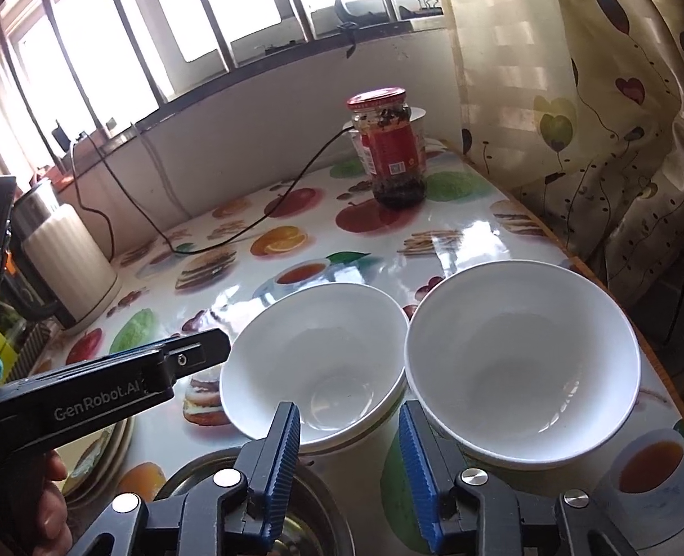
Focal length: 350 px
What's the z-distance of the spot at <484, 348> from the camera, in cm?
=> 17.3 cm
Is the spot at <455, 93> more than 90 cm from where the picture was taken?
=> No
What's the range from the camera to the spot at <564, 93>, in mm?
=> 320 mm
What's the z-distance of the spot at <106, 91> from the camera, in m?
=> 0.479 m
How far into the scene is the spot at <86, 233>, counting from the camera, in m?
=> 0.457 m
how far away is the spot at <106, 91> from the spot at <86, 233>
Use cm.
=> 28.9 cm
